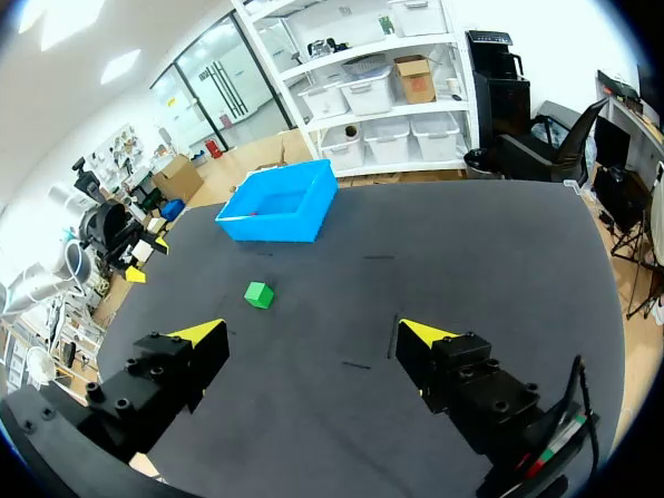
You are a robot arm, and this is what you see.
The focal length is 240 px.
Find the distance between the point at <399, 172> and the camera.
Around 5.2 feet.
Is the point at <342, 70> in excess of 7 feet from the lens? Write 1 for yes and 0 for no.
0
Checking: how far is the point at <399, 172> from the point at <150, 185>?
Around 13.0 feet.
